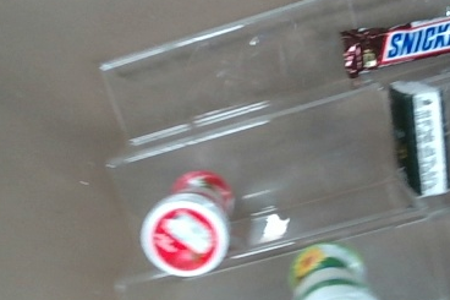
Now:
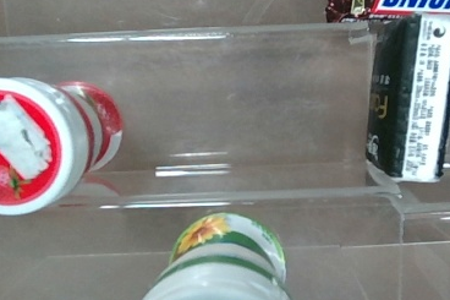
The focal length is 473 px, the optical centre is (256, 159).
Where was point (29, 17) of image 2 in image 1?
[136, 120]
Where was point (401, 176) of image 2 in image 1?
[423, 194]
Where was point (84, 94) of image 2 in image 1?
[206, 183]
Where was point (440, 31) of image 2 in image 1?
[428, 100]
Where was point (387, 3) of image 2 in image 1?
[390, 55]
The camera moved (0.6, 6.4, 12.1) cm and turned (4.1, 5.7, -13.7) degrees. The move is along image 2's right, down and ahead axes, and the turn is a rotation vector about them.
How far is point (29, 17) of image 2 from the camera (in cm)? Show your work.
In image 1: (136, 120)
Lens distortion: small
Without the rotation = (136, 120) rotated by (-4.1, -5.7, 13.7) degrees = (95, 119)
Shift in y = 119 - 17 = 102 px
Pixels from centre = 119 - 159 = -40 px
Depth = (focal length × move down - pixels from centre × move ahead) / shift = (473 × 6.4 - (-40) × 12.1) / 102 = (3027.2 - (-484)) / 102 = 3511.2 / 102 = 34.4 cm
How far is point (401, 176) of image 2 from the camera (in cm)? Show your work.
In image 1: (423, 194)
Lens distortion: small
Without the rotation = (423, 194) rotated by (-4.1, -5.7, 13.7) degrees = (357, 259)
Shift in y = 259 - 176 = 83 px
Pixels from centre = 259 - 159 = 100 px
Depth = (focal length × move down - pixels from centre × move ahead) / shift = (473 × 6.4 - 100 × 12.1) / 83 = (3027.2 - 1210) / 83 = 1817.2 / 83 = 21.9 cm
